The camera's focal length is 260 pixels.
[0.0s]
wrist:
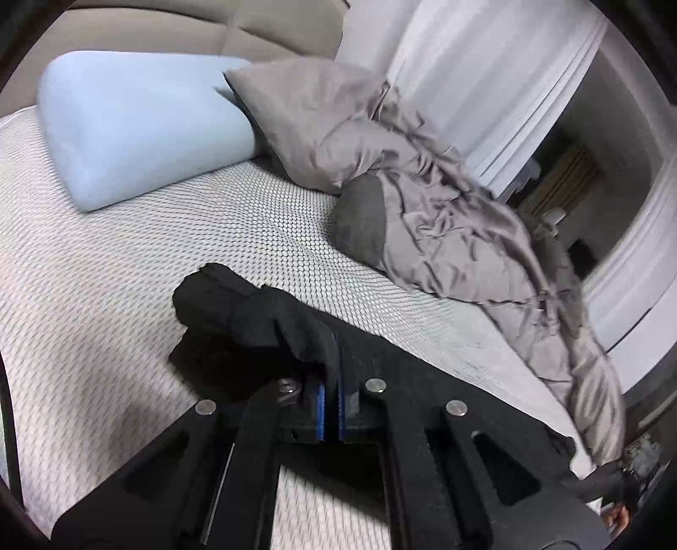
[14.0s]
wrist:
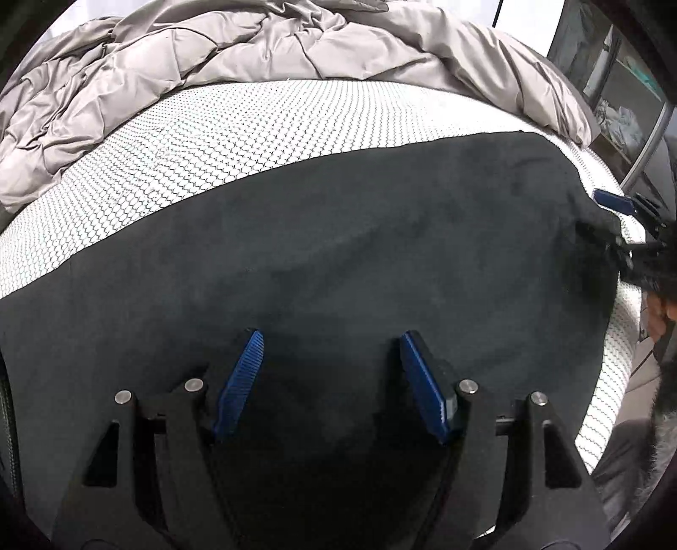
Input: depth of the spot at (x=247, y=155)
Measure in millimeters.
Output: 229 millimetres
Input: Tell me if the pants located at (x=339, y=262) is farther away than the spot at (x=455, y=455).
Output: Yes
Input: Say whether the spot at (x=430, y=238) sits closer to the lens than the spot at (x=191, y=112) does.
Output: Yes
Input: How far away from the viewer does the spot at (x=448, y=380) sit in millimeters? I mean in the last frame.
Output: 81 millimetres
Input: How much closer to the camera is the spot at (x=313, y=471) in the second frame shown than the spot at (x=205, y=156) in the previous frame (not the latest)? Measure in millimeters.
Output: 299 millimetres
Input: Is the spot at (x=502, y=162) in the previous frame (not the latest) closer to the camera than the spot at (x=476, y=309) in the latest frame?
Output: No
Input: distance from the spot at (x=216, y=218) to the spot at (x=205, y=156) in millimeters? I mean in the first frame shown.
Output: 134 millimetres
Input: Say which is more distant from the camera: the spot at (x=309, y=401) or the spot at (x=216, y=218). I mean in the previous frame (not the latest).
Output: The spot at (x=216, y=218)
